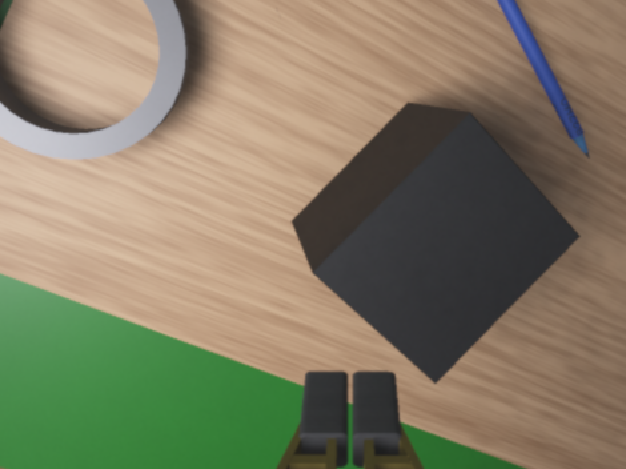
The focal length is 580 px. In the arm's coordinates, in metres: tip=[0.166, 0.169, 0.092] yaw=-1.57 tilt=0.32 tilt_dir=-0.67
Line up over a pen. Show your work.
Pen: at (524, 33)
Going straight down, the gripper lands at: (281, 206)
Error right in the picture ≈ 0.129 m
Error up in the picture ≈ 0.091 m
Picture right, in the arm's axes = (cos(yaw), sin(yaw)) = (cos(-1.57), sin(-1.57)) = (0.001, -1.000)
Picture up, in the arm's axes = (-sin(yaw), cos(yaw)) = (1.000, 0.001)
Move = error right · picture right + error up · picture up = 0.129 · (0.001, -1.000) + 0.091 · (1.000, 0.001) = (0.091, -0.129) m
New position = tip + move = (0.166, 0.169) + (0.091, -0.129) = (0.257, 0.040) m
Distance to move = √(0.091² + (-0.129)²) = 0.158 m
Lined up to begin with (within 0.02 m)? 0.158 ≥ 0.02, so no
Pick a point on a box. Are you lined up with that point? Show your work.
Box: at (432, 235)
Going straight down, the gripper lands at: (281, 206)
Error right in the picture ≈ 0.053 m
Error up in the picture ≈ 0.006 m, ignoring height (the point only appears below the landing spot because of the viewpoint)
Picture right, in the arm's axes = (cos(yaw), sin(yaw)) = (cos(-1.57), sin(-1.57)) = (0.001, -1.000)
Picture up, in the arm's axes = (-sin(yaw), cos(yaw)) = (1.000, 0.001)
Move = error right · picture right + error up · picture up = 0.053 · (0.001, -1.000) + 0.006 · (1.000, 0.001) = (0.006, -0.053) m
New position = tip + move = (0.166, 0.169) + (0.006, -0.053) = (0.172, 0.116) m
Distance to move = √(0.006² + (-0.053)²) = 0.053 m
Lined up (within 0.02 m)? 0.053 ≥ 0.02, so no
